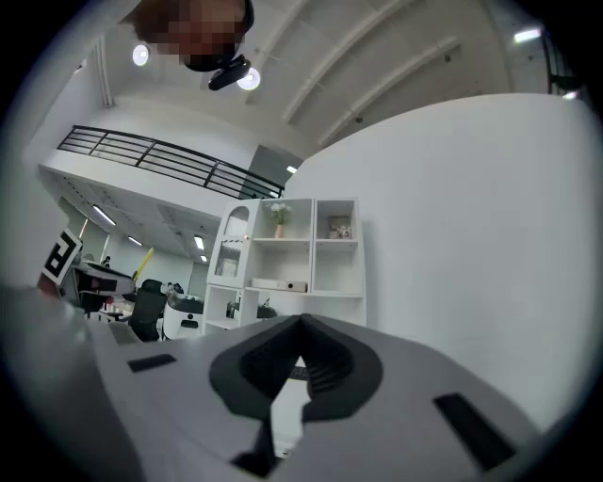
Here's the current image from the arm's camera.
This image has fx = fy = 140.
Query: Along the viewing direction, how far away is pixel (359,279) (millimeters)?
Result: About 764 mm.
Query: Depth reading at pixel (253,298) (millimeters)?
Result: About 921 mm.
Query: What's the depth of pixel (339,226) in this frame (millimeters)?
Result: About 1082 mm.
